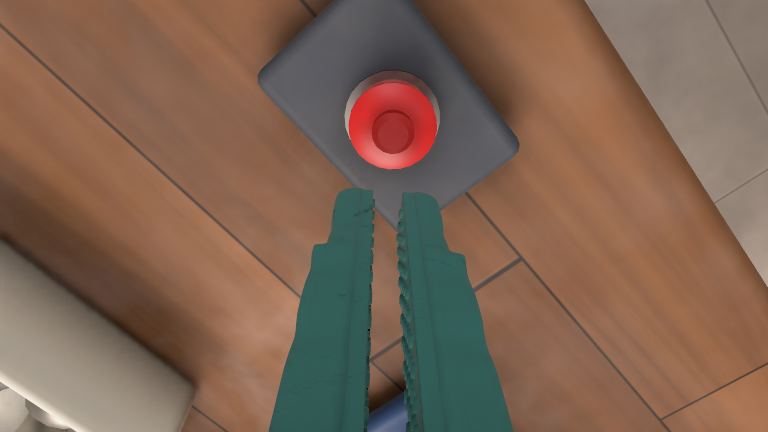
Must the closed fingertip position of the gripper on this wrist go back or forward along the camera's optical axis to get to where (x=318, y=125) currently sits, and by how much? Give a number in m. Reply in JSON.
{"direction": "forward", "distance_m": 0.025}

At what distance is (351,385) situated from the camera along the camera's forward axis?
0.288 ft

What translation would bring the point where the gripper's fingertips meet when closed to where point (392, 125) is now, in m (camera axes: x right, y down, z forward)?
(0.002, -0.029, 0.002)

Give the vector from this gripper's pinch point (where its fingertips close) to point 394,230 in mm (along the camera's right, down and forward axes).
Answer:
(4, 7, 63)

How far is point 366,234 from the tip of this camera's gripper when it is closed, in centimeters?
3.2

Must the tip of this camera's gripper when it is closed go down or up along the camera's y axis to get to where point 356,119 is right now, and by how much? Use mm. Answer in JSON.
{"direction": "up", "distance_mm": 32}

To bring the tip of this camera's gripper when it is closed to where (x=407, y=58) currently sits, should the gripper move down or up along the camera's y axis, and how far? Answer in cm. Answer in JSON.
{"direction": "up", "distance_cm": 5.4}

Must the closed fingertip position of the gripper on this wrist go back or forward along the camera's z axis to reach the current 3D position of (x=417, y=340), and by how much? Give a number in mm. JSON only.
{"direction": "back", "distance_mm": 68}

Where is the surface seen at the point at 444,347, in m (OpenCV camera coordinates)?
(0.011, 0.024, 0.097)

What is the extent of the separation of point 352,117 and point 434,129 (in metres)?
0.028

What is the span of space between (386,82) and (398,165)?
0.093 feet

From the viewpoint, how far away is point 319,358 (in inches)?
3.62

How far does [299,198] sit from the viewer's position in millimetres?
225

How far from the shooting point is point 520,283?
244 mm

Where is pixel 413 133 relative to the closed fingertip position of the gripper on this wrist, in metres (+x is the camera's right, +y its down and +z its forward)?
(0.009, -0.026, 0.005)

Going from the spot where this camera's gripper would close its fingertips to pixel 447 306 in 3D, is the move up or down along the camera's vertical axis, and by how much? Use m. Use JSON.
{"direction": "down", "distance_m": 0.019}

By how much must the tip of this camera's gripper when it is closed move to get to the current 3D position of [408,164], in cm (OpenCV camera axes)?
(0.8, -1.7, 1.7)

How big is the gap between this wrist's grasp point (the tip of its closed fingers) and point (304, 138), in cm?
6.4

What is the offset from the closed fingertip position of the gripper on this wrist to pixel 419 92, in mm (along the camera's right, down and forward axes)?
(11, -40, 6)

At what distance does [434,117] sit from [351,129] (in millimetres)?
28
